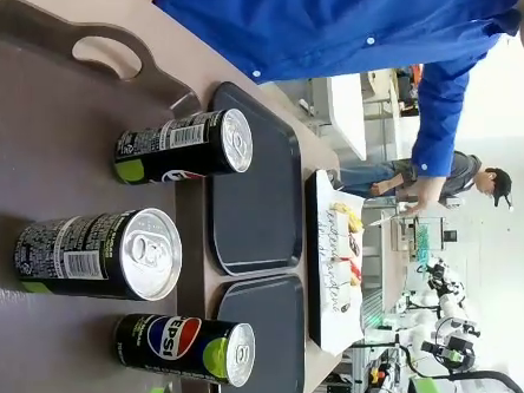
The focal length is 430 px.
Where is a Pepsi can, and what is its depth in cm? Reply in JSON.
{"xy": [211, 351], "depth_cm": 31.3}
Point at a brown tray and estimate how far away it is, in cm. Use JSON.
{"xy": [46, 112], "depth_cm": 29.2}
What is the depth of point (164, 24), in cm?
44.0
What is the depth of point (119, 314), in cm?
36.9
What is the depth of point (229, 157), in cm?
32.3
